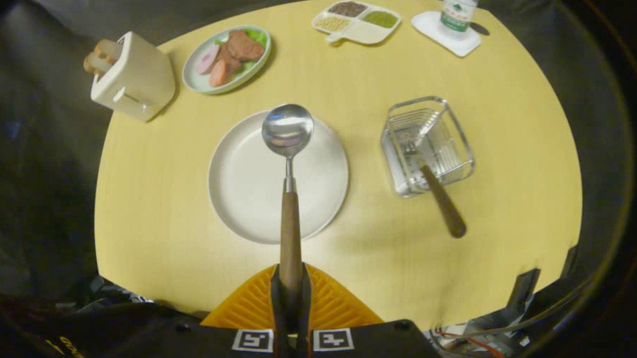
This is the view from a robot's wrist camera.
Question: Could you estimate how far the surface at (x=253, y=48) is from the camera? Use a full sentence.
Answer: The surface at (x=253, y=48) lies at roughly 0.377 meters from the camera.

Question: How far off is the surface at (x=371, y=19) from whoever took this picture? Use a full sentence.
Answer: In this image, the depth of the surface at (x=371, y=19) is roughly 0.363 meters.

Question: What's the depth of the surface at (x=275, y=78) in this frame? Use a full sentence.
Answer: Along the camera's viewing axis, the surface at (x=275, y=78) is 0.380 meters out.

Question: What's the depth to the surface at (x=485, y=145)? Use a full sentence.
Answer: The distance from the camera to the surface at (x=485, y=145) is 0.289 meters.

Question: please estimate depth for the surface at (x=396, y=311)
Use a full sentence.
Answer: From the lens, the surface at (x=396, y=311) is about 0.256 meters away.

Question: What is the depth value of the surface at (x=143, y=186)? Use a full sentence.
Answer: From where the picture was taken, the surface at (x=143, y=186) is about 0.376 meters away.

Question: Depth reading at the surface at (x=128, y=230)? Use a full sentence.
Answer: The z-distance from the camera to the surface at (x=128, y=230) is 0.362 meters.

Question: Length of the straight line joining the surface at (x=396, y=311) and the surface at (x=128, y=230)? Use a full sentence.
Answer: The estimated distance from the surface at (x=128, y=230) to the surface at (x=396, y=311) is 0.525 meters.

